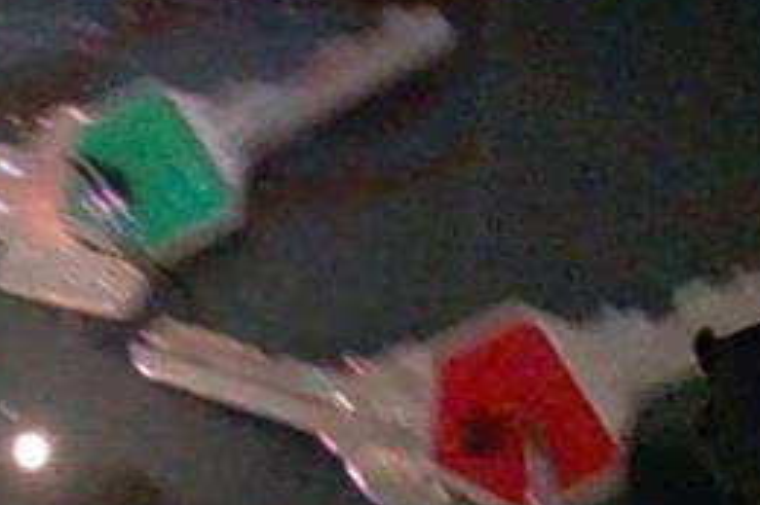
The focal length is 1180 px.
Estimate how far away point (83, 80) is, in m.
0.148
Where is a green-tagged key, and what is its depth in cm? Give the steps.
Pixel: (168, 156)
Edge pixels: (68, 216), (449, 25)
Size in the image = √((449 − 68)² + (216 − 25)²) = 426 px
Actual size ≈ 5.2 cm
Depth = focal length × actual size ÷ size in the image = 1180 × 5.2 ÷ 426 = 14.4 cm
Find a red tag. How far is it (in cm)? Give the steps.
Pixel: (513, 392)
Edge pixels: (434, 457), (578, 385)
Size in the image = √((578 − 434)² + (457 − 385)²) = 161 px
Actual size ≈ 1.7 cm
Depth = focal length × actual size ÷ size in the image = 1180 × 1.7 ÷ 161 = 12.5 cm
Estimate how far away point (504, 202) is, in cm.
13.7
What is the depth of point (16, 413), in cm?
13.7
